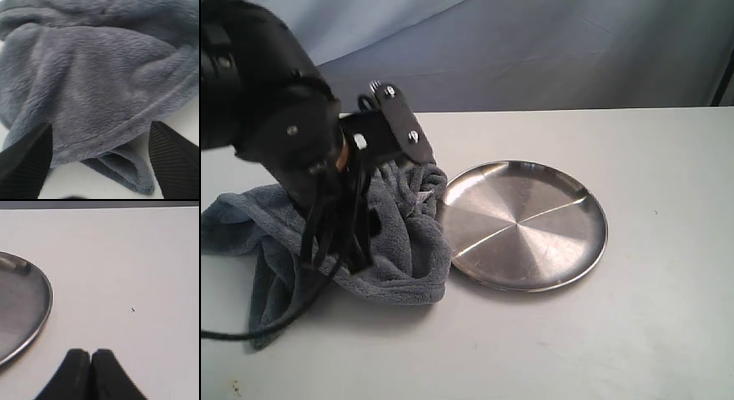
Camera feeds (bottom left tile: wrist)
What's the z-distance of the surface at (165, 260) from the camera? Roughly is fine. Answer in a sentence. -> I'd estimate 511 millimetres.
how far away is the surface at (116, 255) from the camera in this shot
Roughly is fine. Tell me briefly. -> Close to 524 millimetres.
How far is the surface at (152, 377) from where the picture was taken? Roughly is fine. Tell me briefly. -> Somewhere near 342 millimetres.
Report the depth value at the surface at (158, 362). Roughly is fine. Tell me briefly. -> Looks like 358 millimetres.
Who's farther from the camera here, the surface at (188, 214) or the surface at (23, 301)? Answer in a sentence. -> The more distant is the surface at (188, 214).
How far would I have to move to get from the surface at (23, 301) to the surface at (152, 377) in a straight line? Roughly is fine. Tell me briefly. -> Somewhere around 167 millimetres.
Measure the straight-line distance from the surface at (165, 260) to the surface at (158, 362). Roughly is fine. Tell me briefly. -> About 189 millimetres, straight-line.
